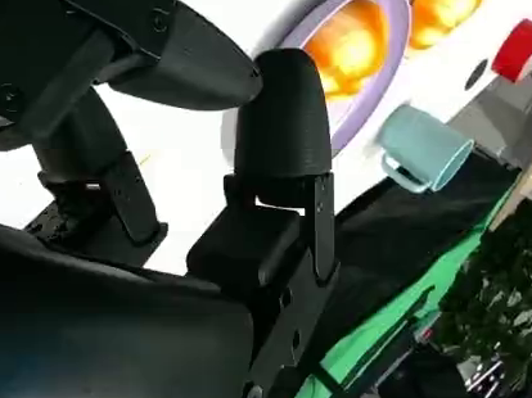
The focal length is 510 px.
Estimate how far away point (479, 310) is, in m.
3.96
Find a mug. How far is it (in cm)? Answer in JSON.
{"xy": [415, 139], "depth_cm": 62.1}
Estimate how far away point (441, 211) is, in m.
1.15
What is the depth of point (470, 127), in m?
2.27
